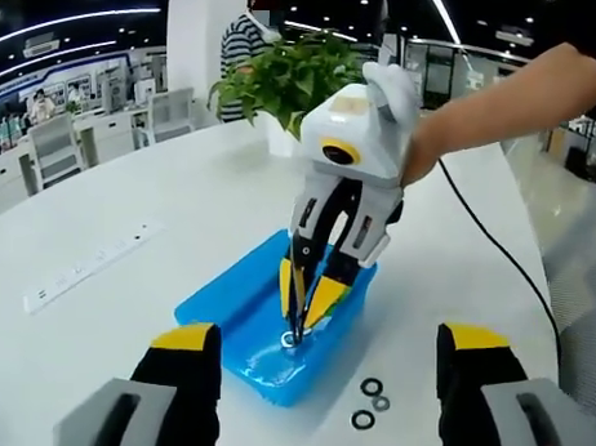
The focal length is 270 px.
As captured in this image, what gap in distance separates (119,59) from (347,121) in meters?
5.932

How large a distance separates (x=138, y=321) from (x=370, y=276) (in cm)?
26.1

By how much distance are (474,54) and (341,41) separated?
6014mm

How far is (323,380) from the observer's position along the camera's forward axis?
21.0cm

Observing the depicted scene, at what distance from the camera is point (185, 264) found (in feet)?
1.140

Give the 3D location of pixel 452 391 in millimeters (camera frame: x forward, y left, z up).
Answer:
(69, -50, -59)

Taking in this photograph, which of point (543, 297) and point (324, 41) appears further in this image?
point (324, 41)

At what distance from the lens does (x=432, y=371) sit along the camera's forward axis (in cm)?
20.2

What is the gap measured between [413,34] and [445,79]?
1.260 meters

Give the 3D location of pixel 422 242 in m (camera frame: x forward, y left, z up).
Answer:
(0.379, -0.185, -0.032)

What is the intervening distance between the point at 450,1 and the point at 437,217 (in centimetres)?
508.8

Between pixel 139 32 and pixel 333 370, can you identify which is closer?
pixel 333 370

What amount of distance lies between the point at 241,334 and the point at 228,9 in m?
3.479

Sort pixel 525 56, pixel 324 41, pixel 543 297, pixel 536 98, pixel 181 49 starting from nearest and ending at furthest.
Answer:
pixel 536 98 < pixel 543 297 < pixel 324 41 < pixel 181 49 < pixel 525 56

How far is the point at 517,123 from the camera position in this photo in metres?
0.184

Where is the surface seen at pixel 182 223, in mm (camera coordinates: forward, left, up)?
(437, 198, -3)

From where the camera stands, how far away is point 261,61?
588 mm

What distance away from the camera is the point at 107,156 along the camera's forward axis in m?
1.997

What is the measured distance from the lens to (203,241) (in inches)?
15.45

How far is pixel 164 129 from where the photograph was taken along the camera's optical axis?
2.193m

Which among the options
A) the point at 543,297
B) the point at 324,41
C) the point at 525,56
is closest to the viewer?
the point at 543,297

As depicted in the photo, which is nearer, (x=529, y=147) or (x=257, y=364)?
(x=257, y=364)

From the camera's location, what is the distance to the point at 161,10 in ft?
11.161
